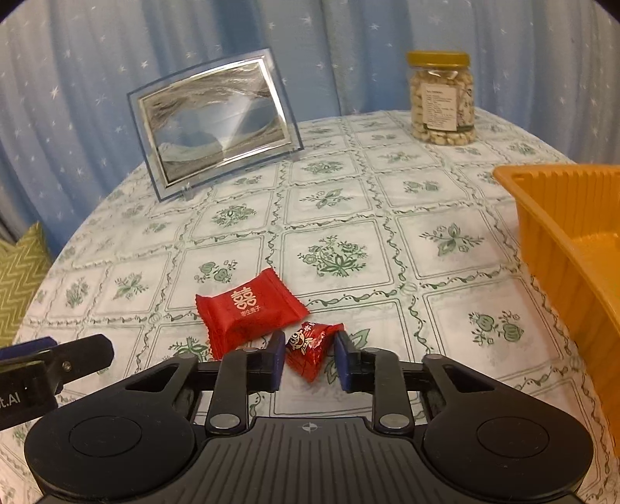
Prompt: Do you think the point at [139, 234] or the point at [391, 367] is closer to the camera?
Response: point at [391, 367]

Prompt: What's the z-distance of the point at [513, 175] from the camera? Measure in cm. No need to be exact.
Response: 16

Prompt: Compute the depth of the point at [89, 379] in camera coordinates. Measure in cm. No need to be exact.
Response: 18

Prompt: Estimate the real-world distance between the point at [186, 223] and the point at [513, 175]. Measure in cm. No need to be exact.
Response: 32

